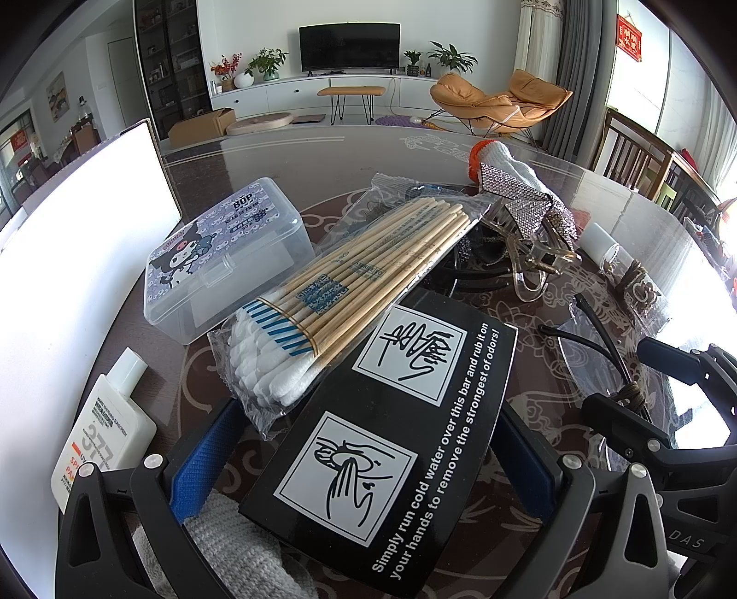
depth separation pixel (500, 380) to pixel (420, 232) (cm) = 4.1
point-to-point distance pixel (500, 380)–pixel (274, 249) (cm) = 12.0
pixel (274, 249) distance to camera (cm) = 14.0
measured distance pixel (342, 260) to pixel (389, 173) (cm) = 19.6
pixel (336, 540) distance to camera (cm) = 6.2
lens-to-pixel (389, 173) distance (cm) = 27.2
depth reading for pixel (342, 260) (cm) = 12.5
